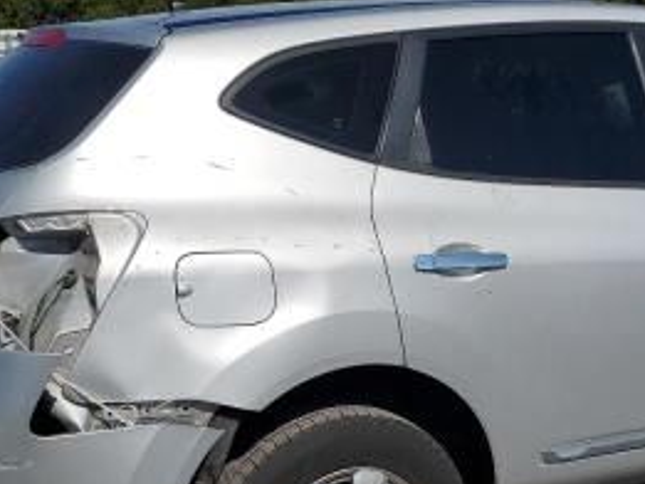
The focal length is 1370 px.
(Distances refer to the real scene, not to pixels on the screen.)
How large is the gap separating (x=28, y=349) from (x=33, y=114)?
711mm

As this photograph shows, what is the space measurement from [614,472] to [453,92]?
117cm

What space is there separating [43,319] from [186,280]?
33 centimetres

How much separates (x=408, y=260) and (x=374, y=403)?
1.26 feet

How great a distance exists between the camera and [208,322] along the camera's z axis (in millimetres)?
3140

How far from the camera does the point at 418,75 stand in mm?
3642

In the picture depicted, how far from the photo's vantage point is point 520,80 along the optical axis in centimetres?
379

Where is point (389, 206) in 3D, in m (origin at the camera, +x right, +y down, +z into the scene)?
(0.17, -0.09, 3.43)

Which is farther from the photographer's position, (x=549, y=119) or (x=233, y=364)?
(x=549, y=119)

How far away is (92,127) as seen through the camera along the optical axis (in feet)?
10.8

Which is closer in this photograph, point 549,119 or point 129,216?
point 129,216

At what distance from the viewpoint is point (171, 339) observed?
3.10 m

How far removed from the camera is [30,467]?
3.07 m

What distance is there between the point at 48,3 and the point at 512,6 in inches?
2268

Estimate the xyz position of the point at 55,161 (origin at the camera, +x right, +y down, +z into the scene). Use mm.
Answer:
(-611, -182, 3233)

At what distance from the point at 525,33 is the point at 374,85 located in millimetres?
550

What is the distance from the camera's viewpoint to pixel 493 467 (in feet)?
11.9

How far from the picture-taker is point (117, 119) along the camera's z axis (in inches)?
130

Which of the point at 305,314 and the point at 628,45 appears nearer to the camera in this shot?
the point at 305,314

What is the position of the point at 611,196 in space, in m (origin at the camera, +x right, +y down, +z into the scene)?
(0.80, -0.13, 3.78)

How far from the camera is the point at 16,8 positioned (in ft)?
193
